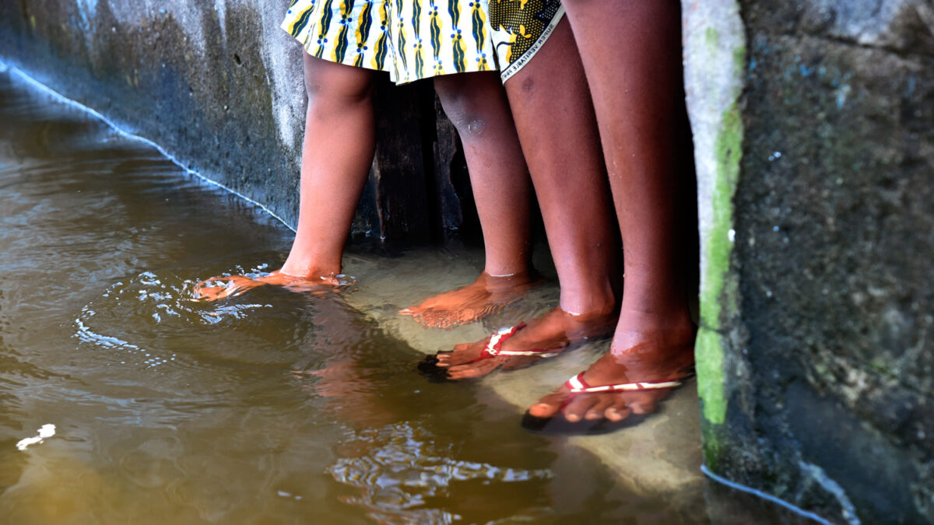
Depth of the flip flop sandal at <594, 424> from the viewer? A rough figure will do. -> around 1.2m
